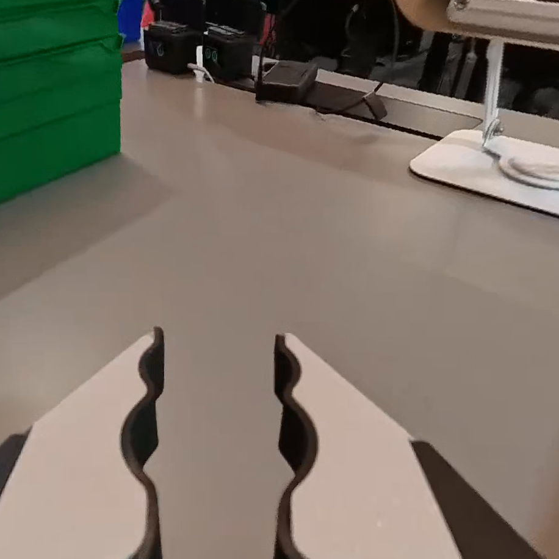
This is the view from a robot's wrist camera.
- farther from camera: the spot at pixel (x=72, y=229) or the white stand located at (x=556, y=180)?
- Looks like the white stand located at (x=556, y=180).
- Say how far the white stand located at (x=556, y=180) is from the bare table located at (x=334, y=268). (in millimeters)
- Best guess: 271 millimeters.
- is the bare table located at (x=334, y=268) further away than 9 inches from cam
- Yes.
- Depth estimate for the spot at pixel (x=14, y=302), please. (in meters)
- Around 0.310 meters.
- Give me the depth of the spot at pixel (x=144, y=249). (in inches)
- Depth: 14.9 inches.
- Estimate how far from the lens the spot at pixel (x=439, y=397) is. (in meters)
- Somewhere near 0.275 meters.
